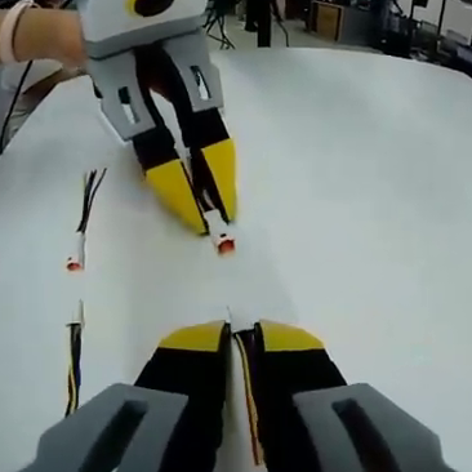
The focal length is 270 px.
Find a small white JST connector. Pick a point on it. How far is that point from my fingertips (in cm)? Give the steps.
Where the fingertips would meet: pixel (257, 314), depth ≈ 12.8 cm
Small white JST connector: pixel (221, 237), depth ≈ 16.0 cm
Forward = object depth − fingertip depth = 16.0 − 12.8 = 3.2 cm
Right of the fingertips ≈ -1.9 cm
Down from the fingertips ≈ -3.5 cm
Distance = √(forward² + right² + down²) = √(3.2² + (-1.9)² + (-3.5)²) = 5.1 cm
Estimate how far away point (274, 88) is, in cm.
33.3
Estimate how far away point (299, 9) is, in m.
3.87
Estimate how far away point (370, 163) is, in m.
0.21
